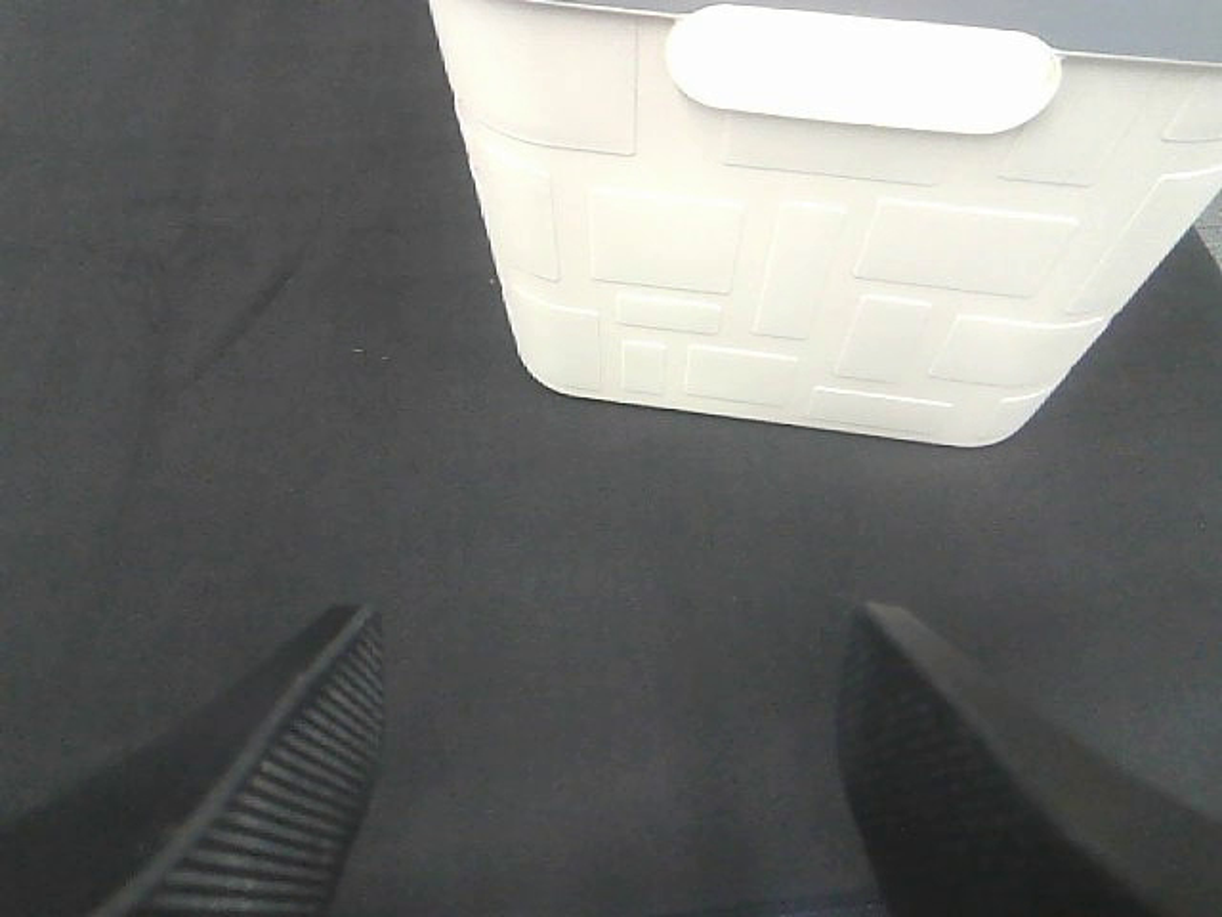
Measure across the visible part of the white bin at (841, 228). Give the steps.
Real size ≈ 20.4 cm
Edge pixels: (476, 192), (1166, 254)
Size in pixels = √((1166 - 476)² + (254 - 192)²) = 693 px
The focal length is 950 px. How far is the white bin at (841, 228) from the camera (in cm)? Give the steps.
Distance from the camera = focal length · real size / size in pixels = 950 · 20.4 / 693 = 28.0 cm
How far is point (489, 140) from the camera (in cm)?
27.5
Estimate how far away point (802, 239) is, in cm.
28.6
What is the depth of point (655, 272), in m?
0.310
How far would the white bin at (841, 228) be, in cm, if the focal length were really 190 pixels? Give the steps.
Distance from the camera = focal length · real size / size in pixels = 190 · 20.4 / 693 = 5.6 cm
